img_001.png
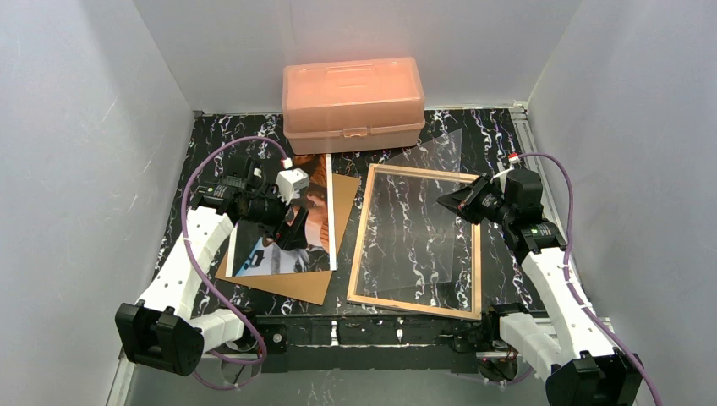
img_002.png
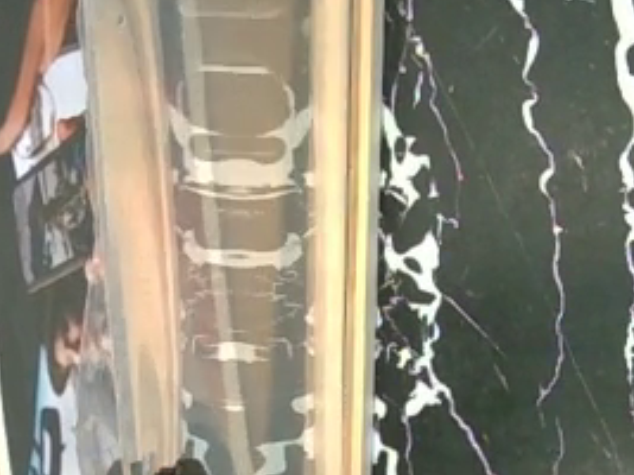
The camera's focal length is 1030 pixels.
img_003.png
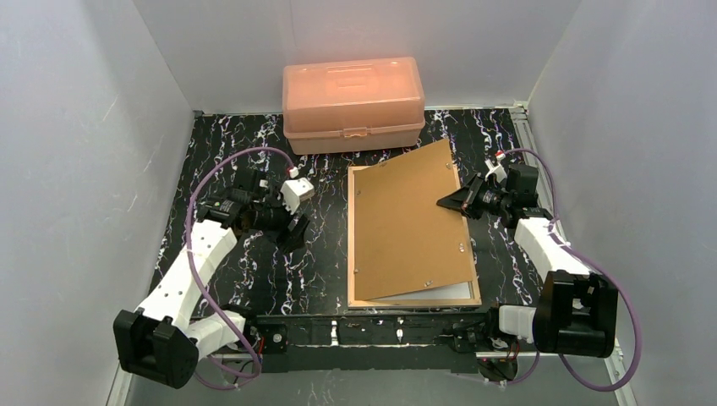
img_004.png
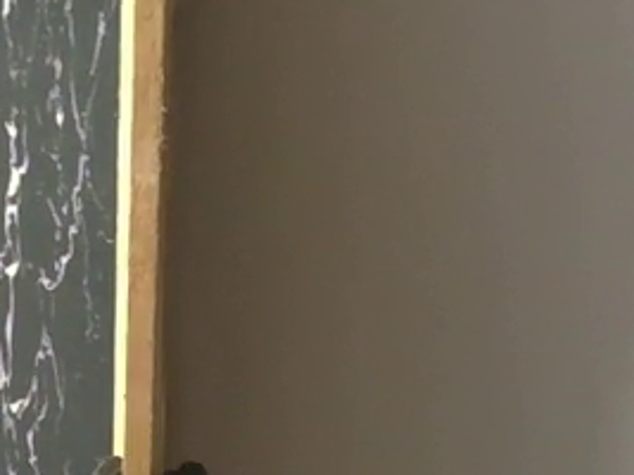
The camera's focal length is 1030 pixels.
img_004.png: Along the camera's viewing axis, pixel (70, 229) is 18.6 in out.
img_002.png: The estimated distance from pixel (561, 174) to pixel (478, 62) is 2.0 in.
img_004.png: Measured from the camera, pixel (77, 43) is 18.0 in away.
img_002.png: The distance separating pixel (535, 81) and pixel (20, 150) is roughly 15.2 in.
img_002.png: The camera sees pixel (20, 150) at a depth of 25.1 in.
